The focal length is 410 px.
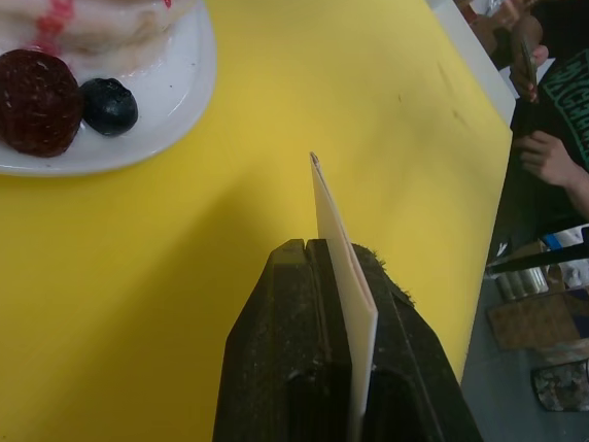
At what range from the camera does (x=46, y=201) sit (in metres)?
0.090

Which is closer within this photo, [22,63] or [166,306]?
[22,63]

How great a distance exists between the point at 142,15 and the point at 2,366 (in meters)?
0.076

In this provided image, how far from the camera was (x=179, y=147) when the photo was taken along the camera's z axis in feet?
0.395

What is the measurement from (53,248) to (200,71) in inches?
2.52

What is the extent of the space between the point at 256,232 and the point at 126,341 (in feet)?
0.169

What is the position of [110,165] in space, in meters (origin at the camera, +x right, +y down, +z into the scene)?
(-0.039, -0.012, 0.086)

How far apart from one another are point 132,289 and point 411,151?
176 millimetres

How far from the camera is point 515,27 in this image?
0.935m

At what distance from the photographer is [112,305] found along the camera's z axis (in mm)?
91

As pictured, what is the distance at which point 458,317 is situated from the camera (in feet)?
0.647

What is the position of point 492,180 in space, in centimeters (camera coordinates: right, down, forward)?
(14.7, -3.0, 30.5)

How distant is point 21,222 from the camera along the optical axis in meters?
0.085

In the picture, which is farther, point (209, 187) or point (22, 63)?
point (209, 187)

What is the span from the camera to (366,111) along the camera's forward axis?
0.210m

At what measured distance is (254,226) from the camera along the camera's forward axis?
12.8cm

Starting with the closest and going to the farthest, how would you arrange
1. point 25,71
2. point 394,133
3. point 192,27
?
point 25,71
point 192,27
point 394,133

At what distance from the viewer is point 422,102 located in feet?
0.879

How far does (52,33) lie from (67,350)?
63mm

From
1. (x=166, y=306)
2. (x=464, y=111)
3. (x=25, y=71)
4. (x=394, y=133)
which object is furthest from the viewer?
(x=464, y=111)

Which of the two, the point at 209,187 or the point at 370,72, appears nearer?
the point at 209,187

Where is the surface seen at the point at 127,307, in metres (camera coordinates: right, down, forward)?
(-0.038, 0.020, 0.092)
